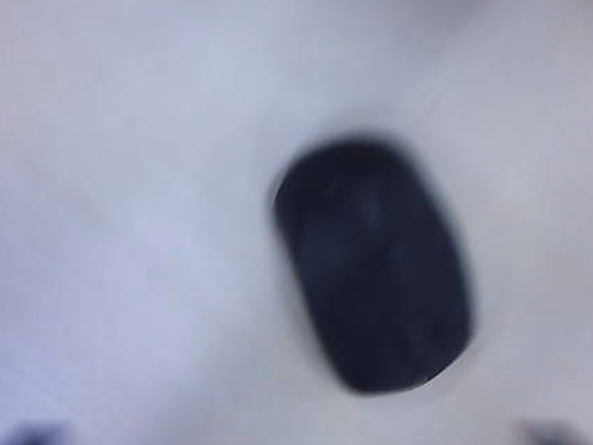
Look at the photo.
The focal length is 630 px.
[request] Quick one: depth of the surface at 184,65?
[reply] 9.0 in
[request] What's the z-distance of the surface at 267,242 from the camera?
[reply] 9.5 in
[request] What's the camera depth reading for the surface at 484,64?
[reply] 9.7 in
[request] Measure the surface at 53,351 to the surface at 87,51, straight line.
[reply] 4.2 in
